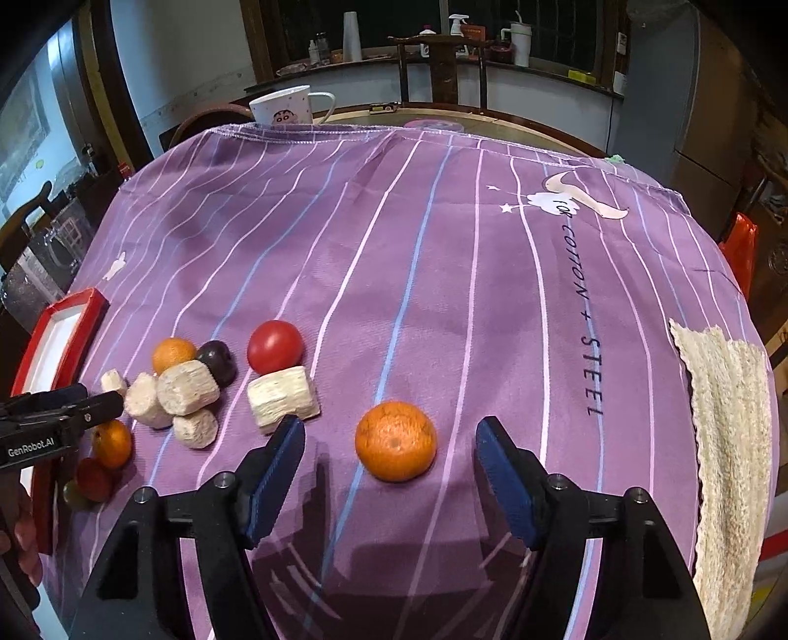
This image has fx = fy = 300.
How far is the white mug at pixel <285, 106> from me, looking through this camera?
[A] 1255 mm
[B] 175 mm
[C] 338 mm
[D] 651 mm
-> [C]
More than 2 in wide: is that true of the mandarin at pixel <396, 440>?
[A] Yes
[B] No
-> [B]
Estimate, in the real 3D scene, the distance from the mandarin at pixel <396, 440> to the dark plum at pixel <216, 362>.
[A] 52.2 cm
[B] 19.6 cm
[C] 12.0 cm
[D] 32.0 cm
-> [C]
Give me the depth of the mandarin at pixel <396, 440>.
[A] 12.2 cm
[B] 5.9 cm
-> [A]
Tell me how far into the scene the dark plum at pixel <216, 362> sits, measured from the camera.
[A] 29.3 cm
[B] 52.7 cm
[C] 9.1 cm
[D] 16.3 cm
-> [D]
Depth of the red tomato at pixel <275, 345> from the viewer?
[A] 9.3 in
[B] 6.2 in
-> [B]
